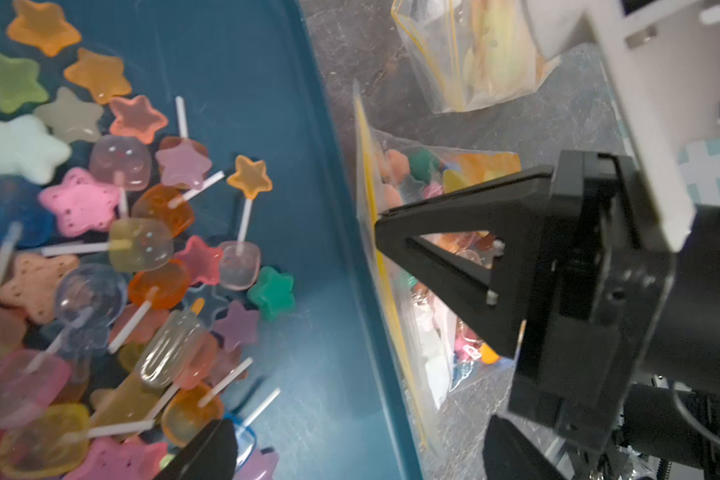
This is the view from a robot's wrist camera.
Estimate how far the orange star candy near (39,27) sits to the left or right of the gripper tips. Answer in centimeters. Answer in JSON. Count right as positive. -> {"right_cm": -14.3}
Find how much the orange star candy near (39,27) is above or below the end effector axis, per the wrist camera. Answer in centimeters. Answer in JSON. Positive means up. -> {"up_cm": 10.4}
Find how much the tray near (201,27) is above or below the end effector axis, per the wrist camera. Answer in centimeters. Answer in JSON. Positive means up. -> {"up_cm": 10.8}
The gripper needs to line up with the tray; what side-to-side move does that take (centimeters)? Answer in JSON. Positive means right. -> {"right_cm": -8.9}
